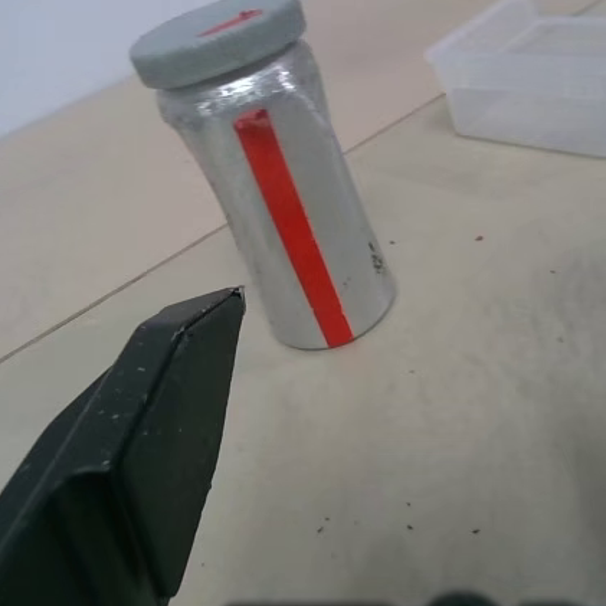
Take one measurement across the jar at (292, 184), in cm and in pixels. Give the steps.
Physical size ≈ 11.6 cm
Opposite edges: (203, 7), (365, 330)
Size in the image = √((365 − 203)² + (330 − 7)²) = 361 px
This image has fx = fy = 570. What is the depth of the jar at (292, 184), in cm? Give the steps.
Distance from the camera = focal length × physical size ÷ size in the image = 570 × 11.6 ÷ 361 = 18.3 cm
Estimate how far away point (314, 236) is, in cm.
18.1
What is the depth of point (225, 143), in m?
0.164
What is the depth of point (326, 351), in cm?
20.1
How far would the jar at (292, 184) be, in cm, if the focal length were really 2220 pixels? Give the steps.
Distance from the camera = focal length × physical size ÷ size in the image = 2220 × 11.6 ÷ 361 = 71.3 cm
